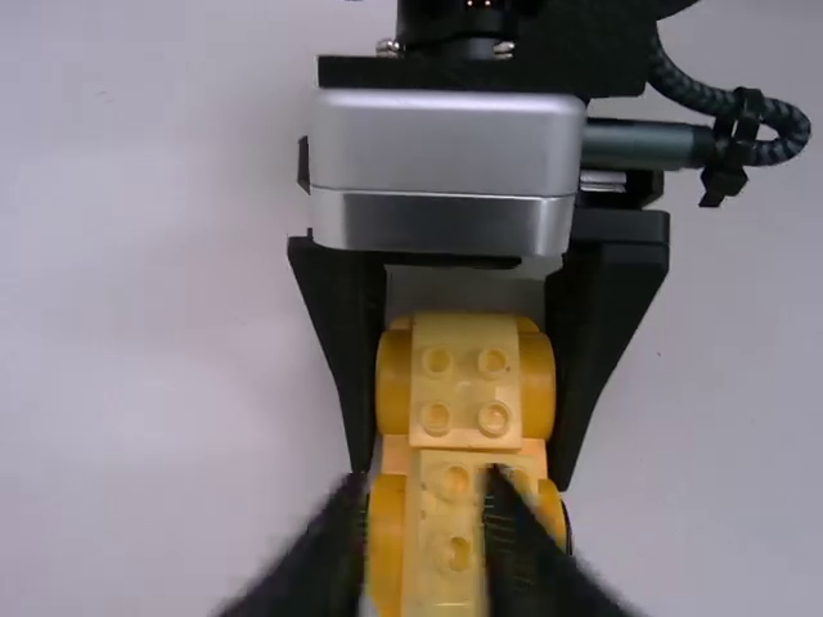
How far do I shift left or right to line up with the pale yellow block at pixel x=464, y=405?
0.5 in right
Suppose you drive the end effector forward by 2.8 in. Would you still come up short of the pale yellow block at pixel x=464, y=405?
No
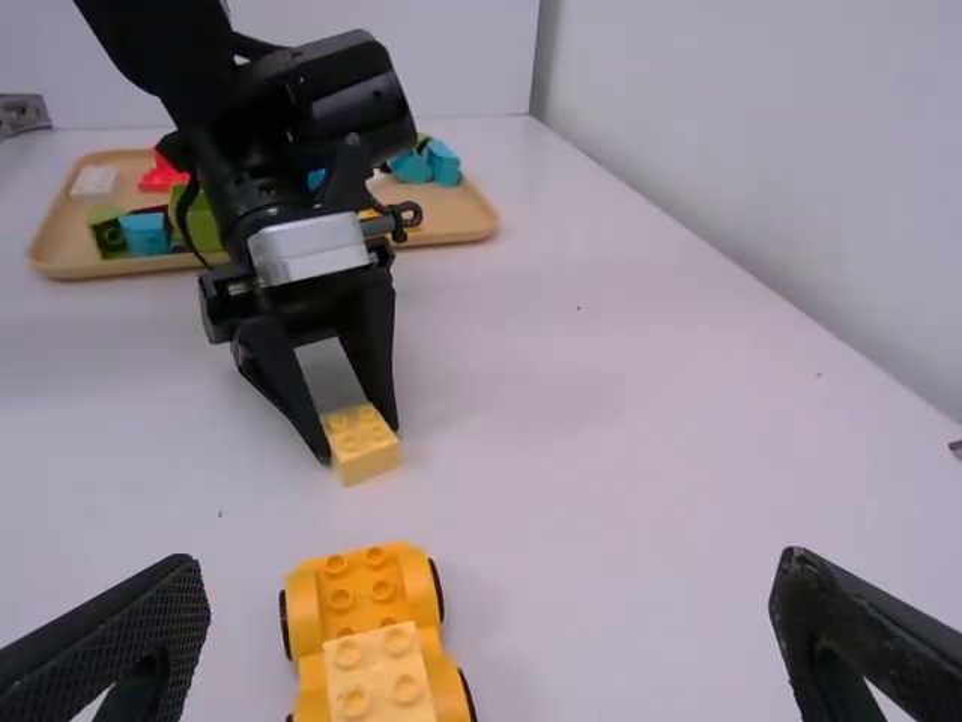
How far do I shift left or right to line up with the light yellow block at pixel x=376, y=668?
1.4 in left
